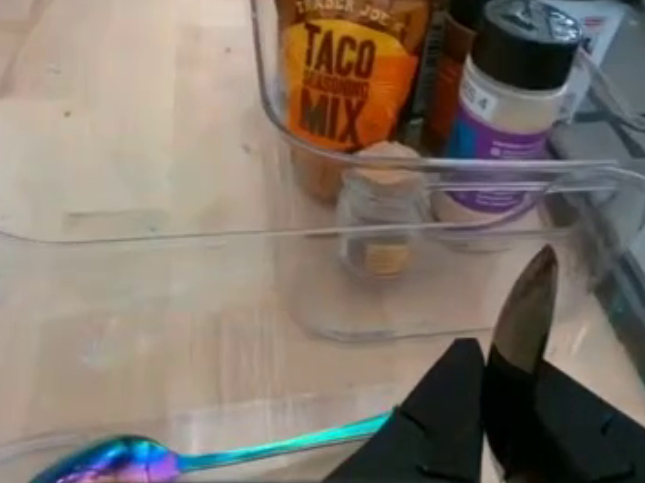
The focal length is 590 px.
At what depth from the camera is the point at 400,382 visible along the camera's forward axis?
0.242m

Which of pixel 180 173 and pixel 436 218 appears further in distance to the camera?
pixel 180 173

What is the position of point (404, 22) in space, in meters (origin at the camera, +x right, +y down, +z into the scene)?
(0.036, -0.094, 0.253)

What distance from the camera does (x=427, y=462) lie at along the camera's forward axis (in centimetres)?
6.0

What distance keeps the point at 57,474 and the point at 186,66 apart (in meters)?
0.276

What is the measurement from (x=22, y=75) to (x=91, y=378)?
0.222 m

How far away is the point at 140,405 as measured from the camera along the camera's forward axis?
9.13 inches

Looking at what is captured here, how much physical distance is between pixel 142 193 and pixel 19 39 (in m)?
0.169

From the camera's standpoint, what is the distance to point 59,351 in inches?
9.74

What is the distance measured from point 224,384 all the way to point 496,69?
0.169 m

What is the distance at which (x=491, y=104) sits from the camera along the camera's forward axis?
24.9 centimetres

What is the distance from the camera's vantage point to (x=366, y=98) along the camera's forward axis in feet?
0.906

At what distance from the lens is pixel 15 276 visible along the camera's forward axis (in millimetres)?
273

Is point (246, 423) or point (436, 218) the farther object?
point (436, 218)

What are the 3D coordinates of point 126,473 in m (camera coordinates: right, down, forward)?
(-0.060, 0.073, 0.195)

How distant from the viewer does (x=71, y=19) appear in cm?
43.2

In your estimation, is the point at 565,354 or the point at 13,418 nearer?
the point at 13,418

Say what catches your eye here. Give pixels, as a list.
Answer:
- thin dark utensil (522,316)
